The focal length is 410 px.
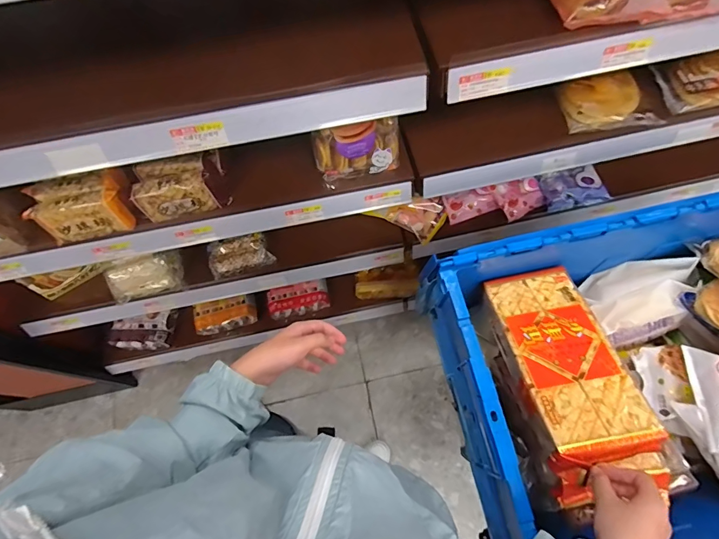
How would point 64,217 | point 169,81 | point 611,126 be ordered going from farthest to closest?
point 611,126 > point 64,217 > point 169,81

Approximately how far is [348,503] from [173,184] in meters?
0.533

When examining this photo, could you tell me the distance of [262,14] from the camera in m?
0.506

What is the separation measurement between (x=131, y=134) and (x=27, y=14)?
152 mm

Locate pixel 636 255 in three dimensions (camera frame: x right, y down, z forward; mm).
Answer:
(449, -23, 662)

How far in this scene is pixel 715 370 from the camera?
1.851 feet

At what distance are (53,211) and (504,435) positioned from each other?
72.2cm

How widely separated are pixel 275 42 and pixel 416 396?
111.4 cm

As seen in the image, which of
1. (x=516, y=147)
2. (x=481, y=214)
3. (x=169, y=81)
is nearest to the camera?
(x=169, y=81)

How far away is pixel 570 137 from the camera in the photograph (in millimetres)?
712

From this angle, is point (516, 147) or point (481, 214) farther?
point (481, 214)

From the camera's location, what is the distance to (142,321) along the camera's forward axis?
119.9 centimetres

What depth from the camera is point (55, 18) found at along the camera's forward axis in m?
0.363

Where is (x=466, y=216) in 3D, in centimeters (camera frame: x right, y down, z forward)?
(25.7, -12.7, 97.3)

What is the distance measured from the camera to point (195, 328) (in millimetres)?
1188

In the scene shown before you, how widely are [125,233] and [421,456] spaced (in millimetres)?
1052

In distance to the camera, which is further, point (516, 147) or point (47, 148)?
point (516, 147)

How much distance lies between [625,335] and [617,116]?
0.383 m

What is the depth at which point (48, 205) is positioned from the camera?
0.633 metres

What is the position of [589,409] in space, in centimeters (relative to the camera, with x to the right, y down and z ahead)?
(26.8, 16.3, 47.7)

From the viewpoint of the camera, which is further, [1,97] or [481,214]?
[481,214]

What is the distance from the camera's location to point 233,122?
49.8 centimetres

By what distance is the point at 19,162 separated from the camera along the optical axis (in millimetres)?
485
